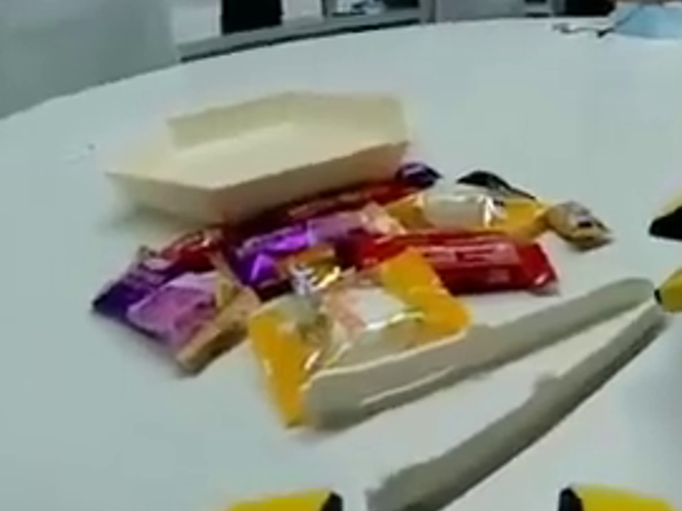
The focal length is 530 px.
Operator: Does pixel x=592, y=89 appear deeper in the image than pixel x=431, y=368?
Robot: Yes
Operator: Estimate the true distance between pixel x=59, y=144 and pixel x=89, y=260. Use centimetres.
Robot: Roughly 38.3 cm
Operator: Is pixel x=658, y=391 less than 8 cm from the camera?
Robot: No
Operator: Work out how far pixel x=89, y=260 is from the camera's viewpoint. Use centimetres.
Robot: Roughly 28.9 cm
